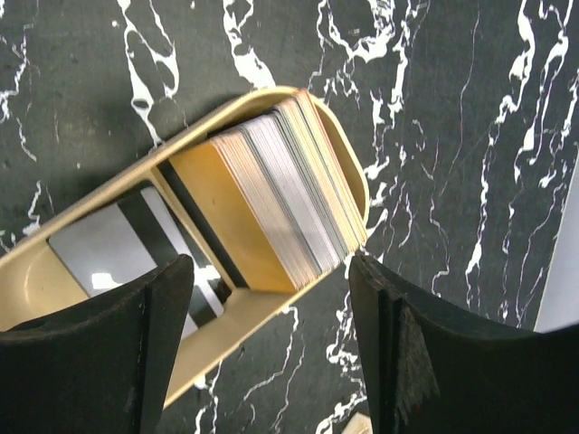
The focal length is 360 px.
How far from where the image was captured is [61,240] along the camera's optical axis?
6.72 inches

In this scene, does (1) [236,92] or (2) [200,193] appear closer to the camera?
(2) [200,193]

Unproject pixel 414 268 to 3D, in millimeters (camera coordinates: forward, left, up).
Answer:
(282, -99, -39)

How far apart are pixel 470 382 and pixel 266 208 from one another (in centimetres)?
11.7

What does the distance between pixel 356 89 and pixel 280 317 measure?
0.522ft

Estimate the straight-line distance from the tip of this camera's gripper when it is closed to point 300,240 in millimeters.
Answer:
29

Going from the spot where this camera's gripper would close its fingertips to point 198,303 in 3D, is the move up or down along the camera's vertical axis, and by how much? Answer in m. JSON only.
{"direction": "down", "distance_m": 0.031}

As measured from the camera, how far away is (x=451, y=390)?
0.066 metres

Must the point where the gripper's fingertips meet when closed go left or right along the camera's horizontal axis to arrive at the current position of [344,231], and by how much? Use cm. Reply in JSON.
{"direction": "right", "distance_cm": 3.6}

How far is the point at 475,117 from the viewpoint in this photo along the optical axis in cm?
27.1

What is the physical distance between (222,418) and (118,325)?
199 mm

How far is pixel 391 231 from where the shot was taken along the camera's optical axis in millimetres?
264

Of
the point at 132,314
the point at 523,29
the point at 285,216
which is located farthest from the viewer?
the point at 523,29

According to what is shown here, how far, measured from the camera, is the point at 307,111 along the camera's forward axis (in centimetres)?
16.1

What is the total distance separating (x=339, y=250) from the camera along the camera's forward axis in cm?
18.4

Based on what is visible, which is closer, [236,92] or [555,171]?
[236,92]

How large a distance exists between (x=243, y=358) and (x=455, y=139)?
0.222m

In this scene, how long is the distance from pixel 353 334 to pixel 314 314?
4.2cm

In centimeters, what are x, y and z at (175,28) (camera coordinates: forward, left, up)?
(17.9, 5.8, 9.7)

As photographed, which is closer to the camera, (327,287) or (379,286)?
(379,286)

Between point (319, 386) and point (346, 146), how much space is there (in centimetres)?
18.8

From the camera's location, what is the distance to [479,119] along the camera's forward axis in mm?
273

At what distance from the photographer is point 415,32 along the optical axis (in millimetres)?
234

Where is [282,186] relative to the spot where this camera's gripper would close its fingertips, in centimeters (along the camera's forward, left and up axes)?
(1.4, -0.5, 3.2)

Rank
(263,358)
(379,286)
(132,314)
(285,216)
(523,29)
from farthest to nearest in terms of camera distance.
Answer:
(523,29)
(263,358)
(285,216)
(379,286)
(132,314)

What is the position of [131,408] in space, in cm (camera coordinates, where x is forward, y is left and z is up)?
(8.6, 3.9, -4.6)

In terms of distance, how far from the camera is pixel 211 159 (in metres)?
0.155
